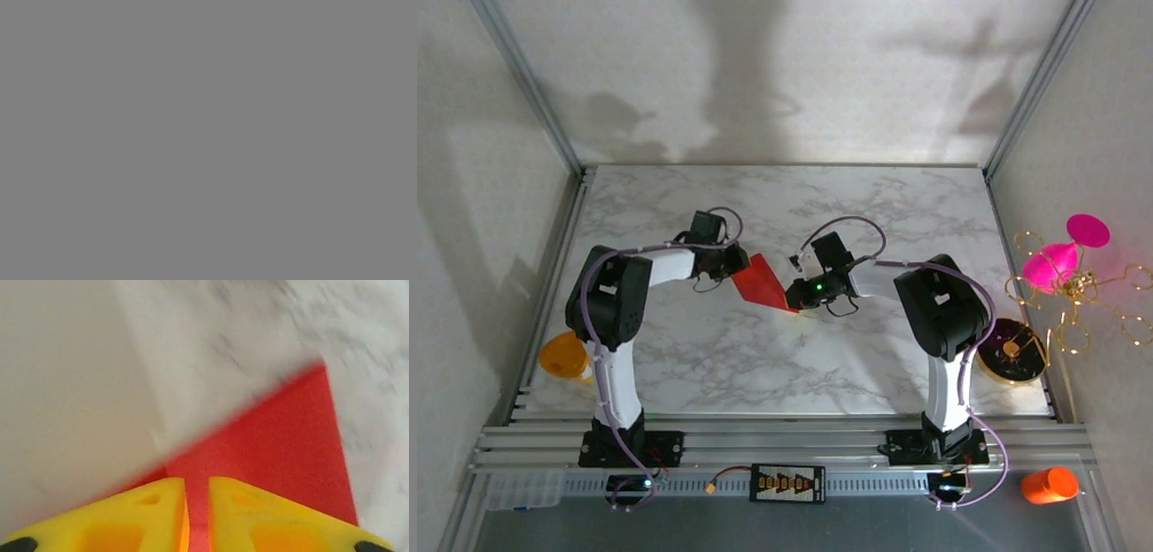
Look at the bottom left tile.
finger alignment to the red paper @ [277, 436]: 20 millimeters right, 7 millimeters up
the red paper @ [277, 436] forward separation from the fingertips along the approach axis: 14 millimeters
